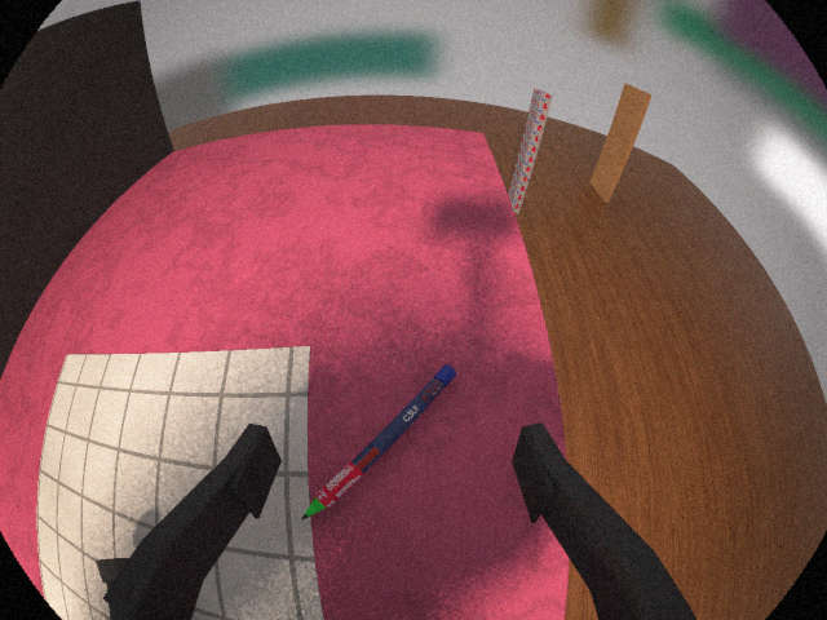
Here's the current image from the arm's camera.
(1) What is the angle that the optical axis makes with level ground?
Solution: 53 degrees
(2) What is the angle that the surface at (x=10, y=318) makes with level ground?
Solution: 90 degrees
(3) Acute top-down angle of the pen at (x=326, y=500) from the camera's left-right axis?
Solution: 49 degrees
